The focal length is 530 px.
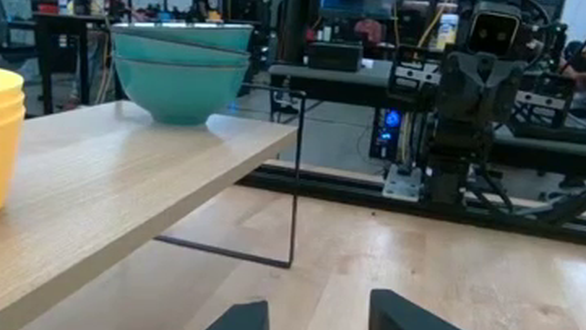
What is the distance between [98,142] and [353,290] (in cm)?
29.1

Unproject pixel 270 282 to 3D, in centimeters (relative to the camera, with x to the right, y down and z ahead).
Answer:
(-2.4, 12.1, 53.6)

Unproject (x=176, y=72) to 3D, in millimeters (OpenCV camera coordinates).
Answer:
(-95, -74, 430)

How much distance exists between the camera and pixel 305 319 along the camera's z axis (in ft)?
1.540

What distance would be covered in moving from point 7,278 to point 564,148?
1.043 meters

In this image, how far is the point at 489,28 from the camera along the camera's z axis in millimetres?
621

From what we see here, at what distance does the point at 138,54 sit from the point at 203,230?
0.288 m

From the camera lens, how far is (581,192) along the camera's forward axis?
2.464 feet

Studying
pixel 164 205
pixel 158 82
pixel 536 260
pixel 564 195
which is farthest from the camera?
pixel 564 195

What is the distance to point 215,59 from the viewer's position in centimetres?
43.6

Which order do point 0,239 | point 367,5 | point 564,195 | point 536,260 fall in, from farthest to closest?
point 367,5 > point 564,195 > point 536,260 > point 0,239

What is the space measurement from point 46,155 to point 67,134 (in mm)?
64

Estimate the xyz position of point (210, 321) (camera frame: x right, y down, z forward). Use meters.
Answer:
(-0.074, 0.138, 0.453)

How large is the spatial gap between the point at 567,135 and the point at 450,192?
435mm

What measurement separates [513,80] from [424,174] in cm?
24.9

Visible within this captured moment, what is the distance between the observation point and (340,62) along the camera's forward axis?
1145mm

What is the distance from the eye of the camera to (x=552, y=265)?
65.6 cm

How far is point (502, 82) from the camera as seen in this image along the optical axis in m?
0.582

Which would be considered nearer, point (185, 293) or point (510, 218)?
point (185, 293)

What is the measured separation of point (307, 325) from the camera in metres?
0.460

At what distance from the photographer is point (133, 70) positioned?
435 mm

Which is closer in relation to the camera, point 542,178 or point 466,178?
point 466,178

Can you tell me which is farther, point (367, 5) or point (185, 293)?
point (367, 5)
